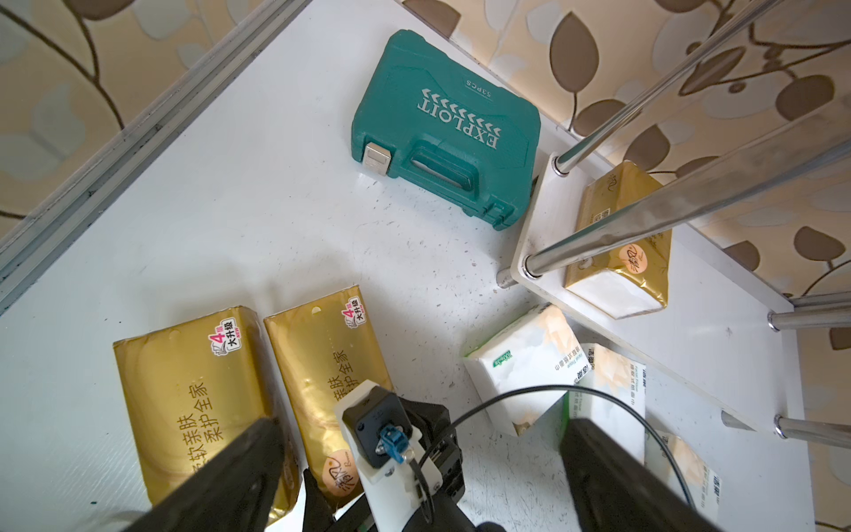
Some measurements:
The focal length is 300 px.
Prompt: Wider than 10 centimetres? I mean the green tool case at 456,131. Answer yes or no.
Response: yes

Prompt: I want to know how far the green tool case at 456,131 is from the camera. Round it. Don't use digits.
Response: thirty-nine centimetres

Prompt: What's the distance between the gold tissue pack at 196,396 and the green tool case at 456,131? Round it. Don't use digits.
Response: thirty-seven centimetres

